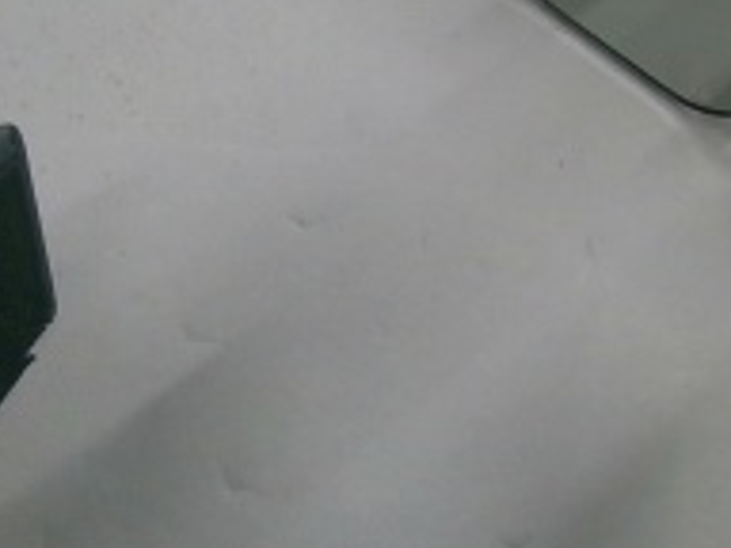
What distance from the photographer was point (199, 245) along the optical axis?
126mm

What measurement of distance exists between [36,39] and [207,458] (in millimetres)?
80

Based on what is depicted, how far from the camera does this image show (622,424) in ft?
0.39

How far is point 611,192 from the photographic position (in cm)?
13.7

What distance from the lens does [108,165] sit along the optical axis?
132 millimetres

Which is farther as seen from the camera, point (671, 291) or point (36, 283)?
point (671, 291)

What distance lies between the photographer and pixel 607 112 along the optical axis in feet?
0.48

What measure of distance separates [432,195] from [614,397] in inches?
1.66

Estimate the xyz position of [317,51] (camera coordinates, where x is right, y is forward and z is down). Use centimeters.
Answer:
(-0.8, 14.7, -4.0)

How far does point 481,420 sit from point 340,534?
0.03 meters

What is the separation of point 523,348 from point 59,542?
6.6cm

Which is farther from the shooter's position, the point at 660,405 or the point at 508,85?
the point at 508,85

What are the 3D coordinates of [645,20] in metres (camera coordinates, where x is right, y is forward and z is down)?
(0.056, 0.159, -0.051)

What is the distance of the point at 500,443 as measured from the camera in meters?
0.12

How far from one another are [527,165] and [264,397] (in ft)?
0.19

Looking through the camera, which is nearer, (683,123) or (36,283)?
(36,283)

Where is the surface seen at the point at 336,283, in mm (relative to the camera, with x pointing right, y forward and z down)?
(-4, 125, 1)

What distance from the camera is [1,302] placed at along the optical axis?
0.07 meters

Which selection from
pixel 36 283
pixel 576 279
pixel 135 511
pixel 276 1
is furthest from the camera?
pixel 276 1

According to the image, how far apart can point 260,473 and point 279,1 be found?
0.09 metres

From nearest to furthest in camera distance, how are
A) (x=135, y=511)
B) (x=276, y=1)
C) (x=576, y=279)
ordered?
(x=135, y=511), (x=576, y=279), (x=276, y=1)

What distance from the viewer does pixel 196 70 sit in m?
0.14

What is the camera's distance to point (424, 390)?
0.387 feet
